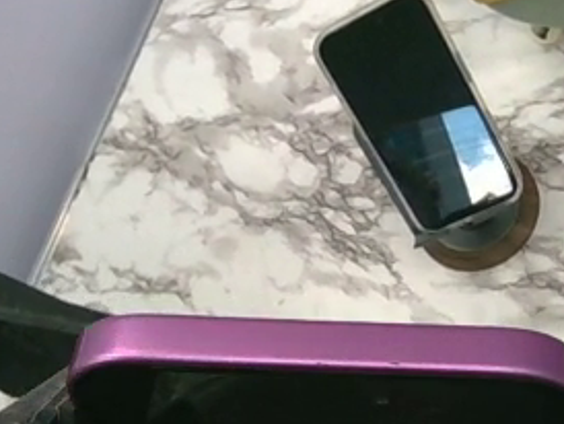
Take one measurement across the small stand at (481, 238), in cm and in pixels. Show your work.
True span ≈ 8.3 cm
Edge pixels: (447, 267), (538, 192)
Span in pixels = √((538 - 447)² + (267 - 192)²) = 118 px
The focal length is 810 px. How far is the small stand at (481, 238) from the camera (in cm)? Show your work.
Distance = focal length · true span / span in pixels = 810 · 8.3 / 118 = 57.0 cm
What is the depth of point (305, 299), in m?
0.634
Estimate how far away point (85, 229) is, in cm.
77.1
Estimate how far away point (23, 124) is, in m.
0.787
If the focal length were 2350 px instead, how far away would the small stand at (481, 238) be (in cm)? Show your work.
Distance = focal length · true span / span in pixels = 2350 · 8.3 / 118 = 165.3 cm
